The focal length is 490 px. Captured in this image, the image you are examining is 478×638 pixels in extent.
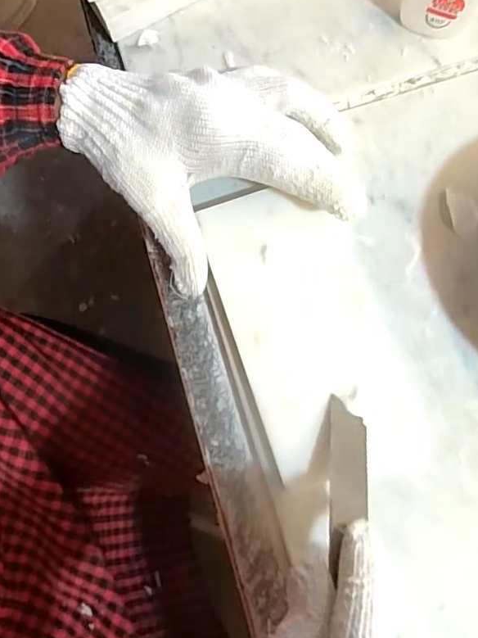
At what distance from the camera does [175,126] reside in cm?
23.4

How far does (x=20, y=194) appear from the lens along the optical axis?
1088 millimetres

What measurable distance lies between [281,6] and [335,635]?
1.087 feet

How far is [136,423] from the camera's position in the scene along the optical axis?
0.427m

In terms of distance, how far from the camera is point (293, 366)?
10.45 inches

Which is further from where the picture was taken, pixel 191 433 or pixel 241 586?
pixel 191 433

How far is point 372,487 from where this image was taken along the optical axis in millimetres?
270

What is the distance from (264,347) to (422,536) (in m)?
0.112

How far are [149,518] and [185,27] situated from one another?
0.457 metres

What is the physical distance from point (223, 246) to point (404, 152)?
0.125 meters

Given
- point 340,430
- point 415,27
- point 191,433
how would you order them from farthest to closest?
point 191,433
point 415,27
point 340,430

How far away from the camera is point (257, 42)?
29.2 cm

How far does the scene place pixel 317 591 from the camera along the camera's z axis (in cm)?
22.6

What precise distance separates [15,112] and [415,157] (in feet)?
0.757

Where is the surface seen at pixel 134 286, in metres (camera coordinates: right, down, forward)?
(-0.234, -0.088, 1.074)

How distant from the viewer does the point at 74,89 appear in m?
0.233

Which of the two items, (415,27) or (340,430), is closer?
(340,430)

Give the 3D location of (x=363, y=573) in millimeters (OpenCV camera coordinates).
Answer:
(45, 90, 217)

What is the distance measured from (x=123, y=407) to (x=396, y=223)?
10.37 inches

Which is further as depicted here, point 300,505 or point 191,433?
point 191,433

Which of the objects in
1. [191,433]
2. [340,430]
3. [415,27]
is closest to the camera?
[340,430]

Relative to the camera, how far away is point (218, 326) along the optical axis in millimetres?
277

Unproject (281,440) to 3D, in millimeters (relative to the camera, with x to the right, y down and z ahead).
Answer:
(20, 54, 264)
